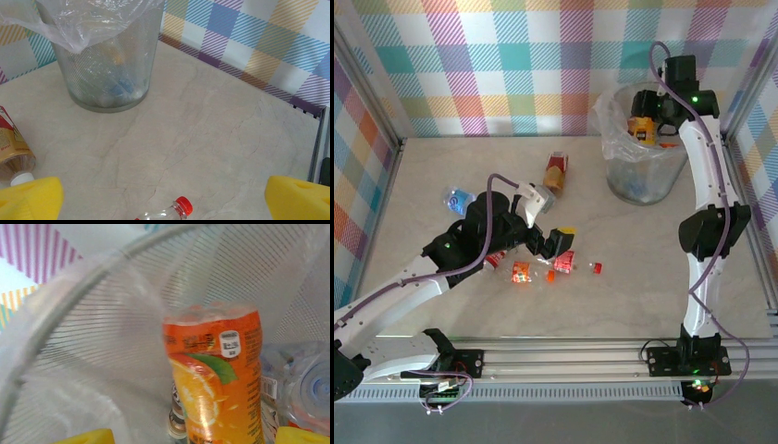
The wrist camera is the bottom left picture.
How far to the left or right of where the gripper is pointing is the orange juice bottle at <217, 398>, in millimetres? right by 14
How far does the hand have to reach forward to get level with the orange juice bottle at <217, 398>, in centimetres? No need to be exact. 5
